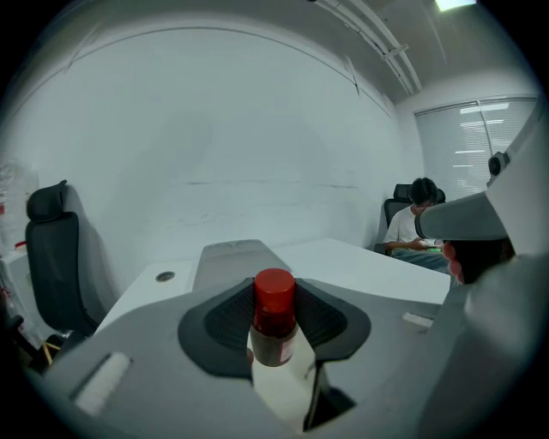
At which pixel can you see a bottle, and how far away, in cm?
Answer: column 275, row 330, 8.7 cm
